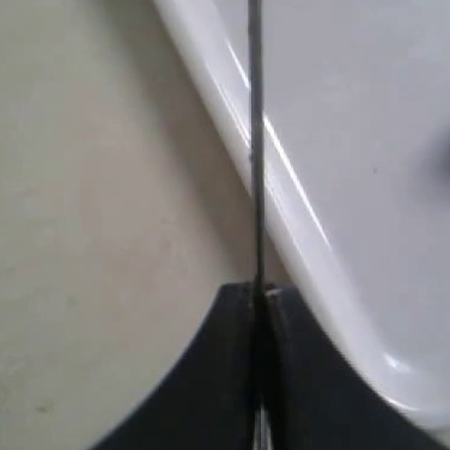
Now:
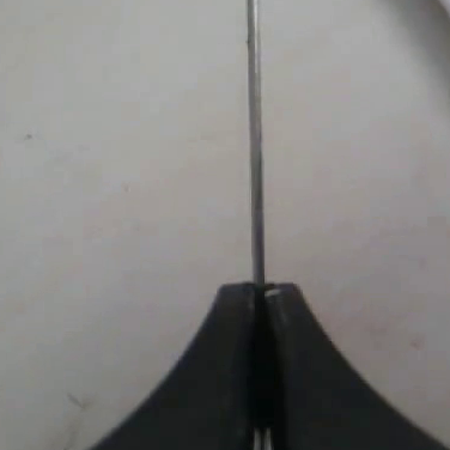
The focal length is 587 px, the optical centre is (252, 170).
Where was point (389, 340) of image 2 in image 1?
[6, 405]
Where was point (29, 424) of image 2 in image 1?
out of view
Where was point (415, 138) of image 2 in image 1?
[87, 140]
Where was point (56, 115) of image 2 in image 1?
out of view
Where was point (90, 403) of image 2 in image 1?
out of view
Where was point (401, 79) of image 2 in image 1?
[80, 61]
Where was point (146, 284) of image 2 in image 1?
out of view
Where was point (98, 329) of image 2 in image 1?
out of view
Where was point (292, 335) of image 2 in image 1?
on the gripper
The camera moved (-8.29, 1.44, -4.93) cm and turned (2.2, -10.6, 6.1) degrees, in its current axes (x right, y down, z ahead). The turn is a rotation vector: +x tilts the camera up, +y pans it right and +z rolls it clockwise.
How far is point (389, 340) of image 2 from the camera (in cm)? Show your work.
Match in image 1: (6, 405)
Lens distortion: small
With the camera's turn undone = (6, 405) rotated by (-2.2, 10.6, -6.1) degrees = (149, 437)
Disparity in x = 149 - 389 = -240 px
Pixels from centre = 149 - 252 = -103 px
Depth = (focal length × move right - pixels from centre × move ahead) / disparity = (587 × (-8.29) - (-103) × (-4.93)) / (-240) = (-4866.23 - 507.79) / (-240) = -5374.02 / (-240) = 22.4 cm
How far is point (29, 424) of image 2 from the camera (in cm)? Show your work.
Match in image 1: out of view, so can't triangulate
Estimated depth ≈ 23.0 cm
